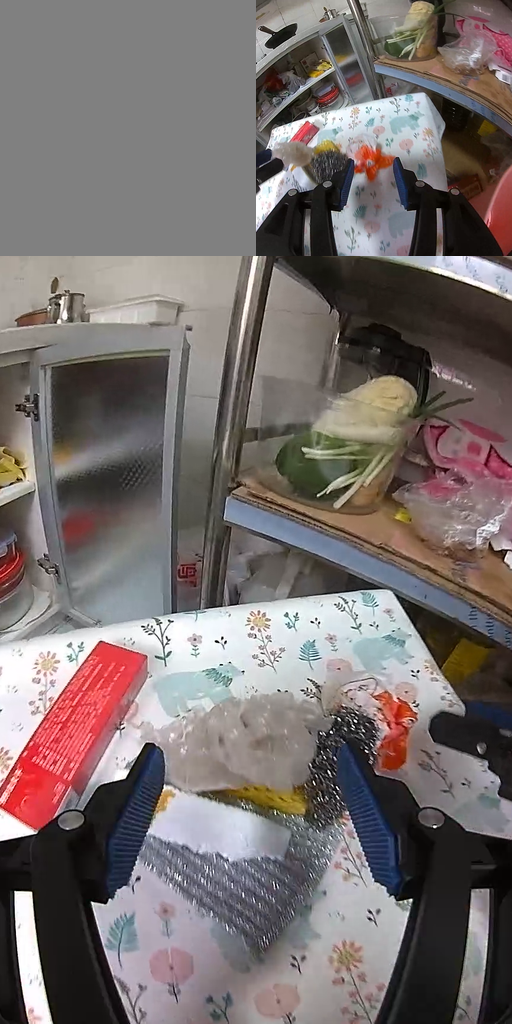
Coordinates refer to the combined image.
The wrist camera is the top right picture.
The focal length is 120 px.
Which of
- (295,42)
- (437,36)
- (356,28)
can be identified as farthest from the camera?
(295,42)

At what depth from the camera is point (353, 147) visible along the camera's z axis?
0.165m

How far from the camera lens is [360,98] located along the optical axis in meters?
0.885

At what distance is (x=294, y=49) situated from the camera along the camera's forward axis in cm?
67.5

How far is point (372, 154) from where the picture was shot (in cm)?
15.7

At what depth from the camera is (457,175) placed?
1.457 ft

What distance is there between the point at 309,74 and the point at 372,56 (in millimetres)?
756

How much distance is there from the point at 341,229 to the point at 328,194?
0.398 ft

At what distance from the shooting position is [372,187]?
16.4 cm

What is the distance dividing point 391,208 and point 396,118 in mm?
159

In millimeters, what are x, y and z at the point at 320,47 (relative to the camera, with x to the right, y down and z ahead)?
(-467, -619, 677)

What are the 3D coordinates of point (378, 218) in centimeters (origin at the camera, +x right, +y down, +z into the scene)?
(-0.5, 12.3, 13.2)

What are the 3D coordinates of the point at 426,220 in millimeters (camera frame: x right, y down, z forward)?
(23, 48, 47)

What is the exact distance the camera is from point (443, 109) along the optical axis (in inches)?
22.62

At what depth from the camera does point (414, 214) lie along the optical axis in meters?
0.126

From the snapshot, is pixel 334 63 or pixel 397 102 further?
pixel 334 63

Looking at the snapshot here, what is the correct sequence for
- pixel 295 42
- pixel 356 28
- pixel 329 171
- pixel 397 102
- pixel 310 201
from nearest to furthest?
pixel 310 201, pixel 329 171, pixel 397 102, pixel 356 28, pixel 295 42

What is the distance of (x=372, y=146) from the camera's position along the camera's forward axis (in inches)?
6.44

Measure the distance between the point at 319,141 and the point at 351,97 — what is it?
0.706 metres

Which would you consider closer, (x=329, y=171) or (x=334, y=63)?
(x=329, y=171)

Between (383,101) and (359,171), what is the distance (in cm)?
15.8

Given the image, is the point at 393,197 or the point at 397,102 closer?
the point at 393,197

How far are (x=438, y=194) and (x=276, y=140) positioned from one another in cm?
45.1
